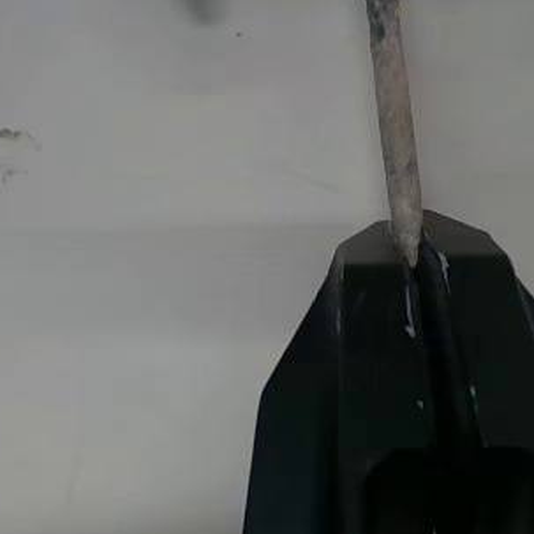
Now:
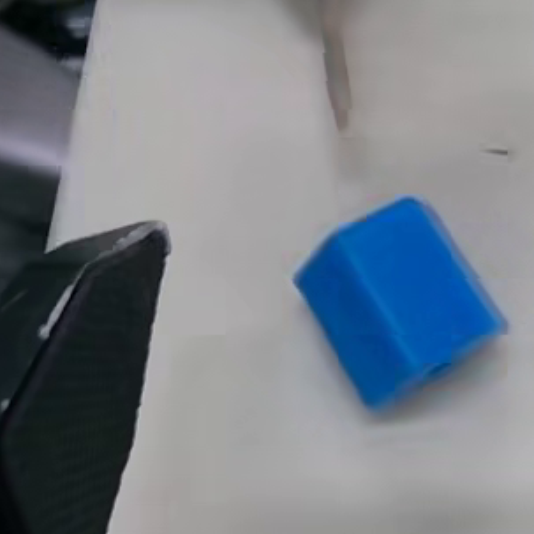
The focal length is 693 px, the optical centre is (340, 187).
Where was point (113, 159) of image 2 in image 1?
[33, 6]
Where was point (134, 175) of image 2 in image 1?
[63, 23]
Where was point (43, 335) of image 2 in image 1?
on the gripper
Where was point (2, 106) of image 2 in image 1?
out of view
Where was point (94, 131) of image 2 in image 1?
out of view
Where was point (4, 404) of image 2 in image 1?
on the gripper
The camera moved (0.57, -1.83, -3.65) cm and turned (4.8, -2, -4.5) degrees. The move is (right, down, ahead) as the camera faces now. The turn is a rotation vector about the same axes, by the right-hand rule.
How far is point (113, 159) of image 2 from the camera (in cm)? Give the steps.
Match in image 1: (33, 6)
Lens distortion: small
Without the rotation = (33, 6) rotated by (-4.8, 2, 4.5) degrees = (79, 47)
Parallax in y = 47 - 159 = -112 px
Pixels from centre = 47 - 187 = -140 px
Depth = (focal length * move down - pixels from centre * move ahead) / parallax = (693 * (-1.83) - (-140) * (-3.65)) / (-112) = (-1268.19 - 511) / (-112) = -1779.19 / (-112) = 15.9 cm
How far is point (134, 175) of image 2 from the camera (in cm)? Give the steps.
Match in image 1: (63, 23)
Lens distortion: small
Without the rotation = (63, 23) rotated by (-4.8, 2, 4.5) degrees = (106, 65)
Parallax in y = 65 - 175 = -110 px
Pixels from centre = 65 - 187 = -122 px
Depth = (focal length * move down - pixels from centre * move ahead) / parallax = (693 * (-1.83) - (-122) * (-3.65)) / (-110) = (-1268.19 - 445.3) / (-110) = -1713.49 / (-110) = 15.6 cm
